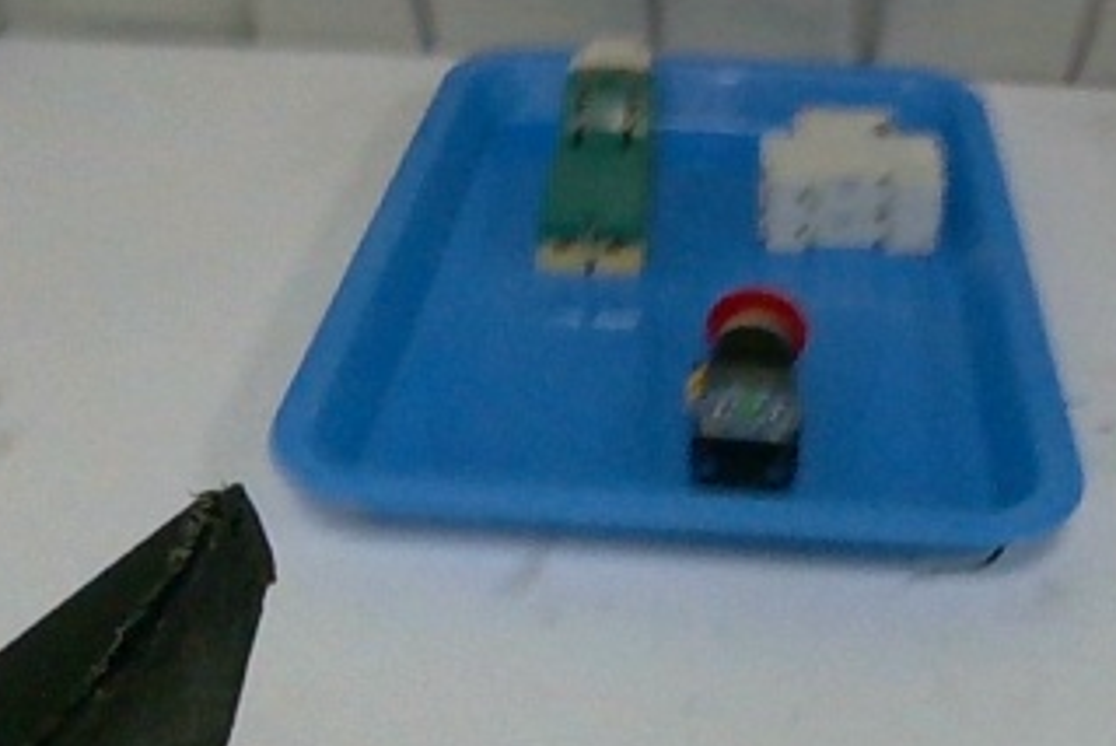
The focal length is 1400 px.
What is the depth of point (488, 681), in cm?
40.8
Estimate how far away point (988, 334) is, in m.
0.537
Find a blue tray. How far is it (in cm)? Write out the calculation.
Pixel: (435, 404)
Edges: (349, 273), (1043, 327)
Size in the image = √((1043 - 349)² + (327 - 273)²) = 696 px
Physical size ≈ 26.0 cm
Depth = focal length · physical size / size in the image = 1400 · 26.0 / 696 = 52.3 cm
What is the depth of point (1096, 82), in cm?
74.8
